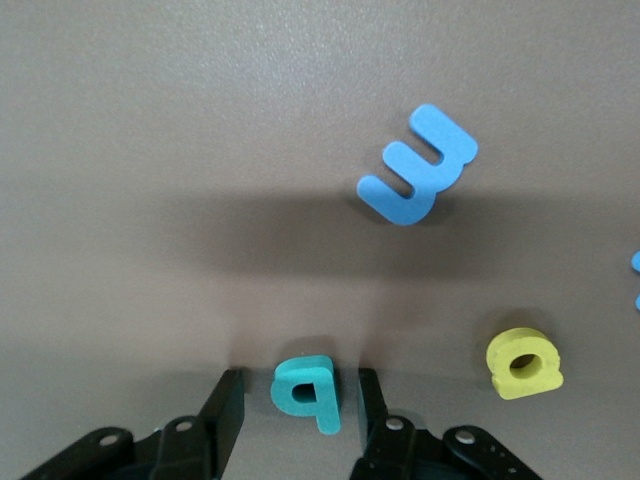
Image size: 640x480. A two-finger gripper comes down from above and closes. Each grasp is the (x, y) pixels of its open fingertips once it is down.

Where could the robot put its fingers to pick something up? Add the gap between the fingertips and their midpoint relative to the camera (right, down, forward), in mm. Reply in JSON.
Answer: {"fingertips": [[458, 372], [583, 345]], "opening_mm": 47, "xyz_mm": [75, 44, 146]}

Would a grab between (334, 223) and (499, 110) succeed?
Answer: Yes

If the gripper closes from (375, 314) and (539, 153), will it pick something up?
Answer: No

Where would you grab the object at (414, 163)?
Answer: [[335, 252], [504, 78]]

